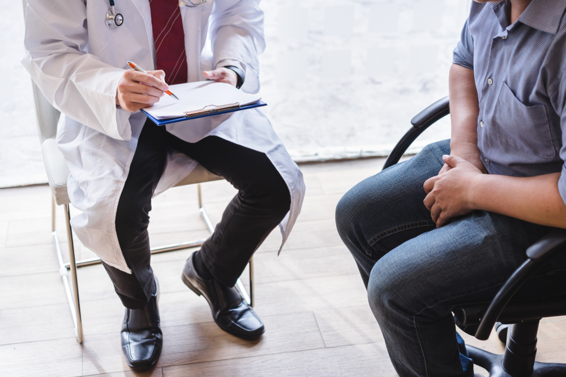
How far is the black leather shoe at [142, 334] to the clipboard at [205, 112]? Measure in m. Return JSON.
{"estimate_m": 0.59}
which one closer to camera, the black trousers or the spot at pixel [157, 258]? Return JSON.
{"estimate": "black trousers"}
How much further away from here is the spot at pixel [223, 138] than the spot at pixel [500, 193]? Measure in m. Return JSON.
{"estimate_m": 0.35}
